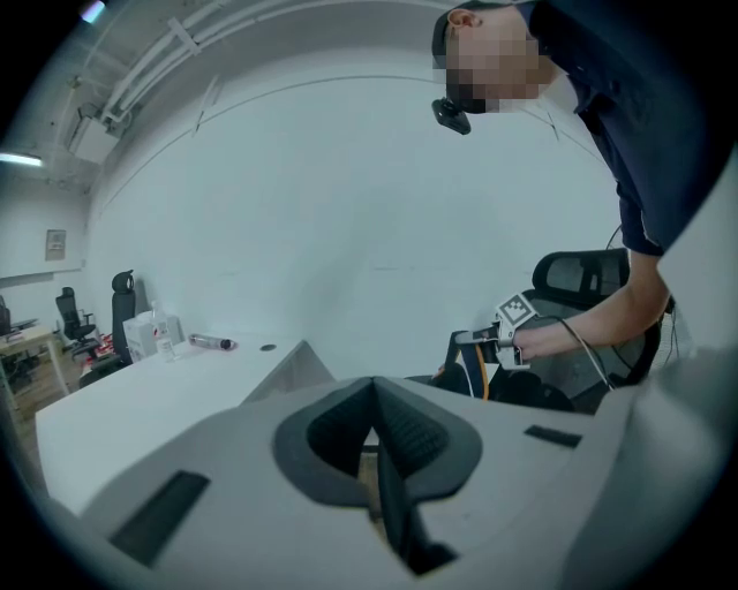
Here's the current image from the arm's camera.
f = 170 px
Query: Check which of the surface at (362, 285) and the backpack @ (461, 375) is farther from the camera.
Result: The surface at (362, 285).
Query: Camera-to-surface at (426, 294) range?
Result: It's 71.1 centimeters away.
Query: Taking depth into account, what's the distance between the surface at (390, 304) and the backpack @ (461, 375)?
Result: Just about 39.2 centimeters.
